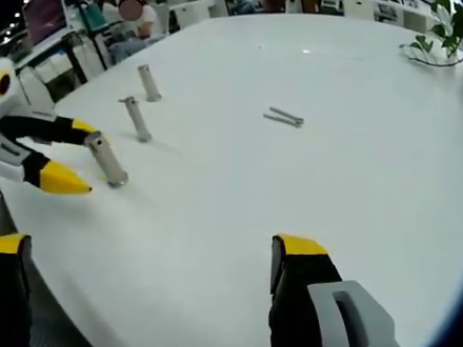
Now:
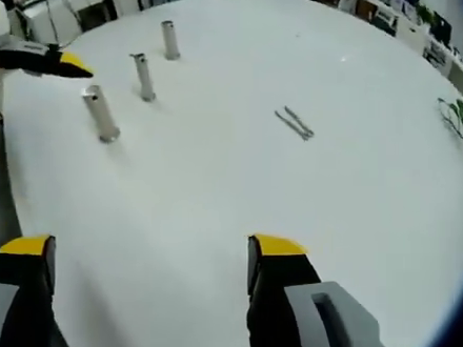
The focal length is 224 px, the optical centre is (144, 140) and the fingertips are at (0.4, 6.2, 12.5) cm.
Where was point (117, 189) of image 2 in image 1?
[141, 225]
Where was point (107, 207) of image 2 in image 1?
[136, 244]
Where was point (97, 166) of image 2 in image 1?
[113, 211]
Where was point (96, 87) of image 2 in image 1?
[98, 133]
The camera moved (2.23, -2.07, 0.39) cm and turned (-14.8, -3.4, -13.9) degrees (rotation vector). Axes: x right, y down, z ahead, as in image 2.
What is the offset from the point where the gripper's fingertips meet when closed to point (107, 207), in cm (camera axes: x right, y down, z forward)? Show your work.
Same point in image 1: (136, 244)
Lens distortion: too large to triangulate
Estimated depth ≈ 18.8 cm
Right of the camera ≈ -3.2 cm
Down from the camera ≈ 5.9 cm
Offset = (right, down, depth) - fingertips = (-3.2, 5.9, 18.8) - (0.4, 6.2, 12.5) = (-3.6, -0.3, 6.3) cm
Would closing now pinch that exact spot? no
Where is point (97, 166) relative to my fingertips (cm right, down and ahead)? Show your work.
Same point in image 1: (113, 211)
Lens distortion: small
Corrected for the turn = (113, 211) rotated by (14.8, 3.4, 13.9) degrees = (119, 144)
Parallax in x = 119 - 97 = 22 px
Pixels from centre = 119 - 144 = -25 px
Depth = (focal length · move right - pixels from centre · move ahead) / parallax = (224 · 2.23 - (-25) · 0.39) / 22 = (499.52 - (-9.75)) / 22 = 509.27 / 22 = 23.1 cm
Right of the camera ≈ -5.0 cm
Down from the camera ≈ 2.8 cm
Offset = (right, down, depth) - fingertips = (-5.0, 2.8, 23.1) - (0.4, 6.2, 12.5) = (-5.4, -3.4, 10.6) cm
Would closing now pinch that exact spot? no
